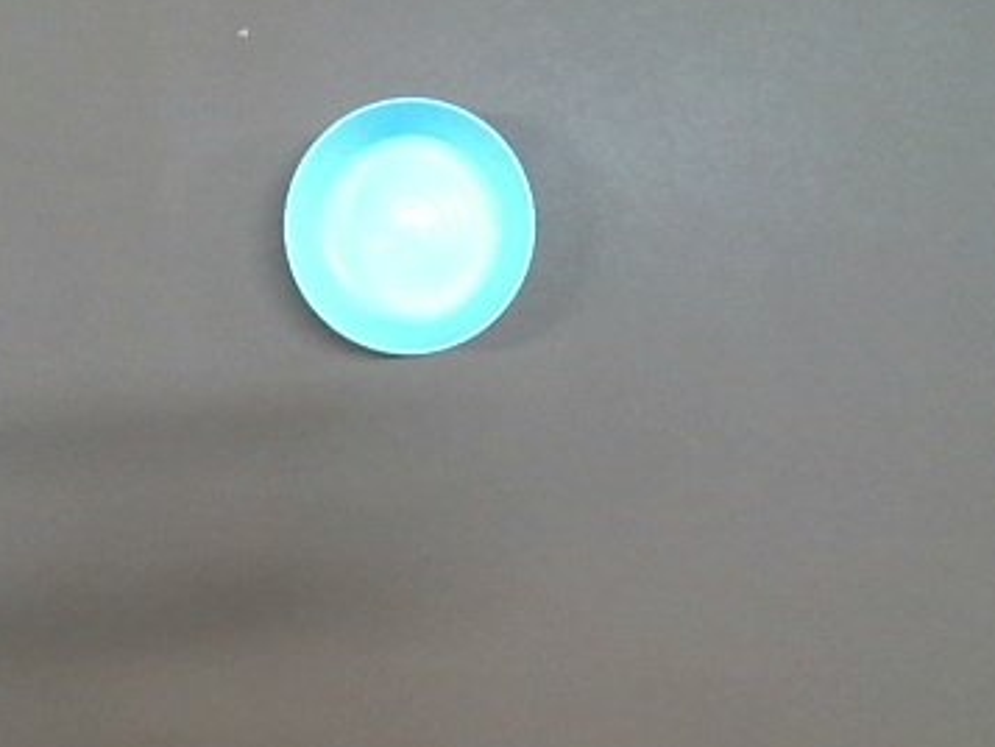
Not the length, the width: how wide is the blue bowl?
(a) 63 millimeters (b) 17 millimeters (c) 33 millimeters (d) 123 millimeters
d
